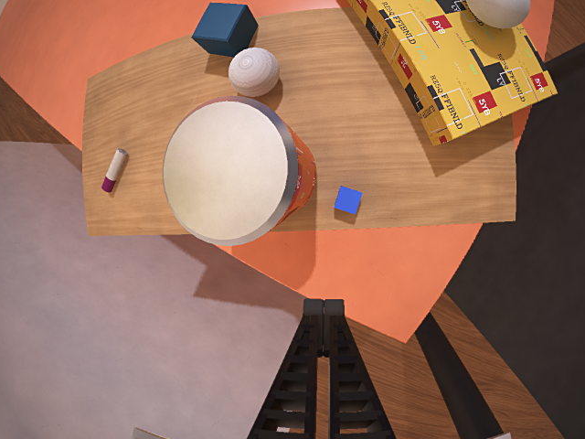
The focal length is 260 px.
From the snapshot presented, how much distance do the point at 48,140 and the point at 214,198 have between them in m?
2.34

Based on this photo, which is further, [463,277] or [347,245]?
[463,277]

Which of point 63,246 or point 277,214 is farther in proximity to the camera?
point 63,246

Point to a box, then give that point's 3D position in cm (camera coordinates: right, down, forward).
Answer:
(455, 63), at (11.8, -11.8, 14.6)

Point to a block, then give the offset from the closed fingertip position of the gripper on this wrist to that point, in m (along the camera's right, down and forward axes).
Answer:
(347, 199), offset (0.030, -0.051, 0.093)

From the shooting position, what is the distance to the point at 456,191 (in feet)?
0.66

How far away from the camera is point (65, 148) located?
3.446 feet

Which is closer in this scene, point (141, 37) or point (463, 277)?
point (141, 37)

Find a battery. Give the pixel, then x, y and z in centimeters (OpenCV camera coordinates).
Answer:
[114,170], at (-19.8, -5.3, 24.5)

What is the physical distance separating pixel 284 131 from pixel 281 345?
68.8cm

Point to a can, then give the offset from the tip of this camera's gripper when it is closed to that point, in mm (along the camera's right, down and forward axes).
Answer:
(235, 171), offset (-39, -58, 10)

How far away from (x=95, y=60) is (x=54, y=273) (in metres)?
0.49

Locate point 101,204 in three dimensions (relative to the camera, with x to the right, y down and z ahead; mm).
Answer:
(-236, -18, 269)

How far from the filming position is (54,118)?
274mm

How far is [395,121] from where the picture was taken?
0.20 metres

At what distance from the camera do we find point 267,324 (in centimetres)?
74.6

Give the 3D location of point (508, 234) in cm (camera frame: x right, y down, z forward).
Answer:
(48.8, 3.5, 45.8)

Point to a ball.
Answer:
[253, 71]

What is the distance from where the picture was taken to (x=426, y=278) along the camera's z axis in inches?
8.53

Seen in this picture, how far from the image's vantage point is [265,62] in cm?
17.8

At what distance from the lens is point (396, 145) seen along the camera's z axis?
0.20 metres

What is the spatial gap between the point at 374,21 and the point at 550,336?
0.48m

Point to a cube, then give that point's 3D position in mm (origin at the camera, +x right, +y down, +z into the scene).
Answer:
(225, 28), at (-60, -157, 176)
